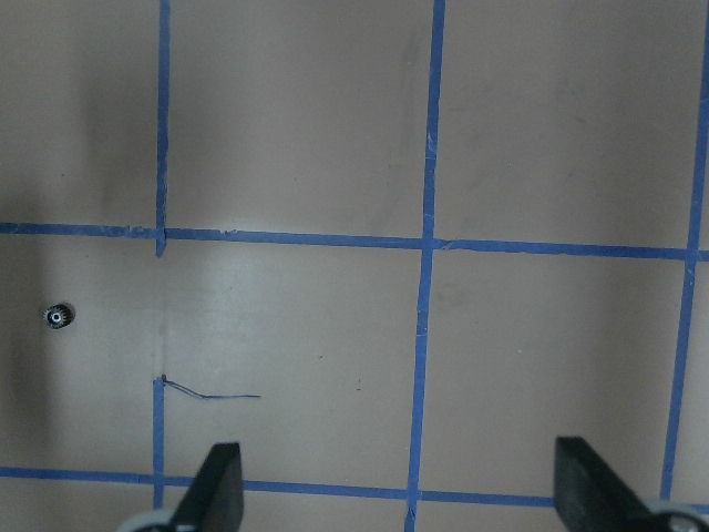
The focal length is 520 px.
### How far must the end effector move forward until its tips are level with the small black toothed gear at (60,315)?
12.6 in

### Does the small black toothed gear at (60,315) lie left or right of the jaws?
left

